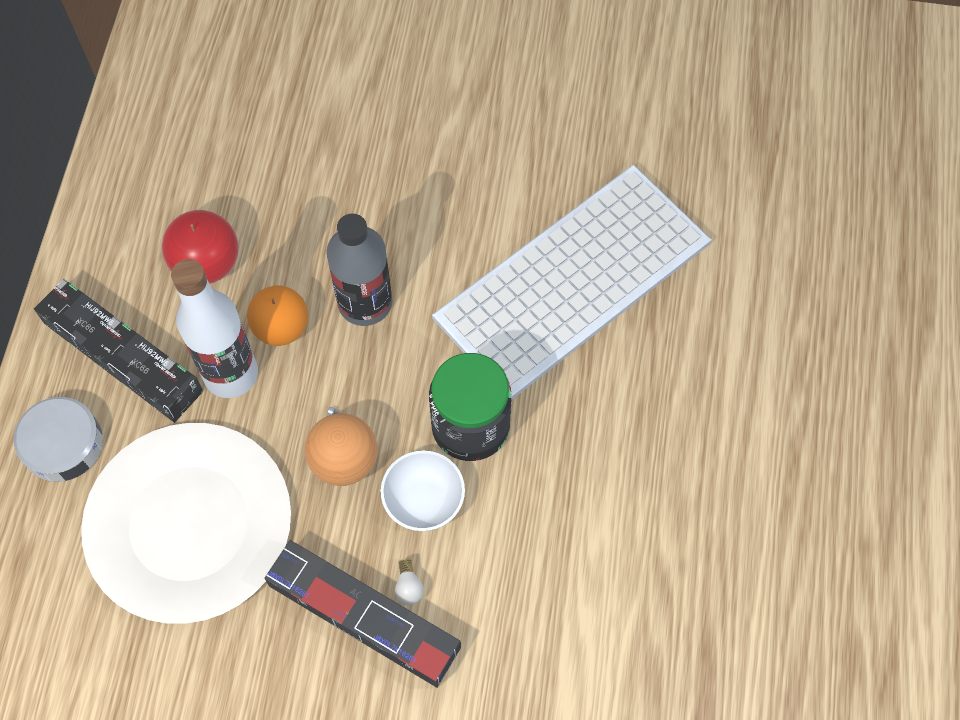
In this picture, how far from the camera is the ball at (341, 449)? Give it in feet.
4.3 feet
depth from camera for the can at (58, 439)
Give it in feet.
4.4 feet
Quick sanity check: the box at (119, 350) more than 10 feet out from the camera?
No
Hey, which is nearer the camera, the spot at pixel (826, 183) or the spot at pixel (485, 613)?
The spot at pixel (485, 613)
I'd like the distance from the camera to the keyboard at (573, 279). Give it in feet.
4.7 feet
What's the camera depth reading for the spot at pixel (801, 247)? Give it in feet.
4.9 feet
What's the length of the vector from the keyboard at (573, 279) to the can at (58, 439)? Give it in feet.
1.9 feet
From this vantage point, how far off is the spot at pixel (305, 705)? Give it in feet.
4.2 feet
